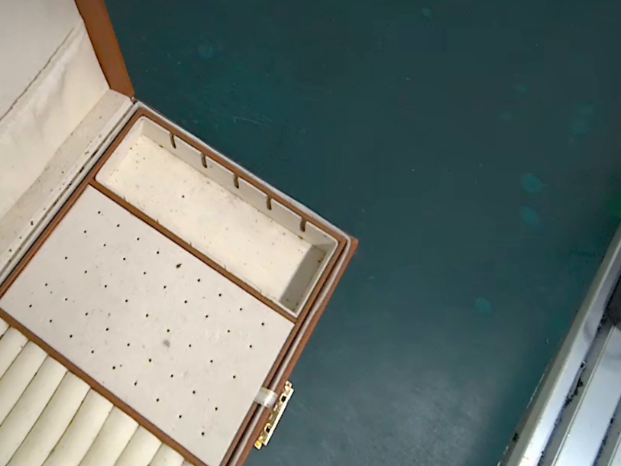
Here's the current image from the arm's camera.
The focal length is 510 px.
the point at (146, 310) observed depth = 279 millimetres
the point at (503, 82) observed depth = 504 millimetres
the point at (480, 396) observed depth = 393 millimetres
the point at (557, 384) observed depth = 415 millimetres
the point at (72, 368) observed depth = 255 millimetres
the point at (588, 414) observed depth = 416 millimetres
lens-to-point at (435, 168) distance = 450 millimetres
